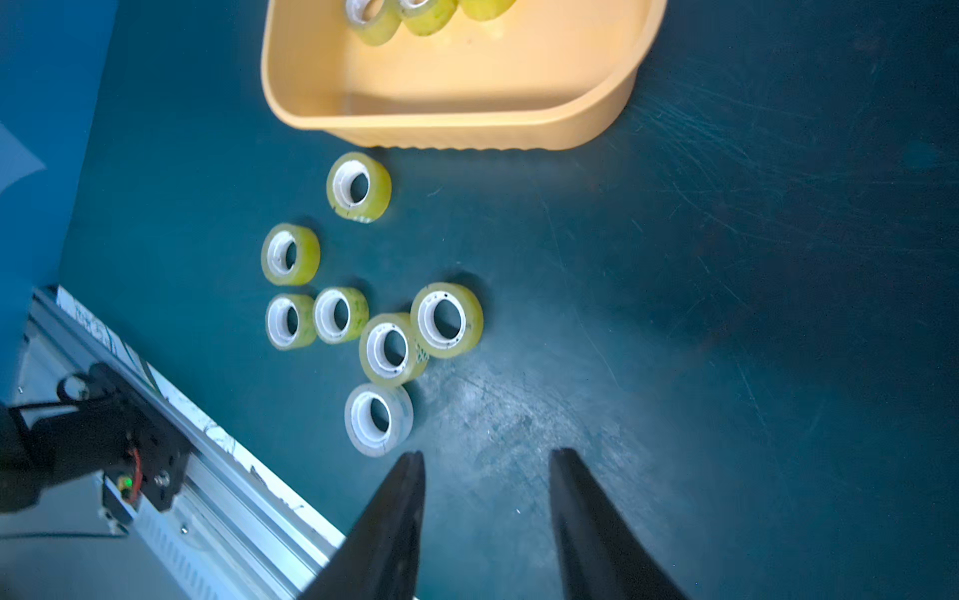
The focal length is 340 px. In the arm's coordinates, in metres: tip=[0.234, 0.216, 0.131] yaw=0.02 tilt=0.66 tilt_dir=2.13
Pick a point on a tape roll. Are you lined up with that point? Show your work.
Tape roll: pixel (284, 273)
Spot straight below the gripper: (551, 396)
Error right in the picture: about -0.217 m
Error up in the picture: about 0.080 m
Picture right, in the arm's axes = (cos(yaw), sin(yaw)) = (cos(0.02), sin(0.02)) = (1.000, 0.020)
Picture up, in the arm's axes = (-sin(yaw), cos(yaw)) = (-0.020, 1.000)
Move = error right * picture right + error up * picture up = -0.217 * (1.000, 0.020) + 0.080 * (-0.020, 1.000) = (-0.219, 0.076) m
Goal = tip + move = (0.234, 0.216) + (-0.219, 0.076) = (0.015, 0.292) m
Distance to move = sqrt((-0.219)^2 + 0.076^2) = 0.232 m
Lined up (within 0.02 m)? 0.232 >= 0.02, so no
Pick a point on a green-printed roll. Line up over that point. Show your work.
Green-printed roll: pixel (387, 373)
Spot straight below the gripper: (551, 396)
Error right in the picture: about -0.112 m
Error up in the picture: about 0.009 m
Picture right, in the arm's axes = (cos(yaw), sin(yaw)) = (cos(0.02), sin(0.02)) = (1.000, 0.020)
Picture up, in the arm's axes = (-sin(yaw), cos(yaw)) = (-0.020, 1.000)
Move = error right * picture right + error up * picture up = -0.112 * (1.000, 0.020) + 0.009 * (-0.020, 1.000) = (-0.112, 0.007) m
Goal = tip + move = (0.234, 0.216) + (-0.112, 0.007) = (0.122, 0.223) m
Distance to move = sqrt((-0.112)^2 + 0.007^2) = 0.112 m
Lined up already (within 0.02 m)? 0.112 >= 0.02, so no
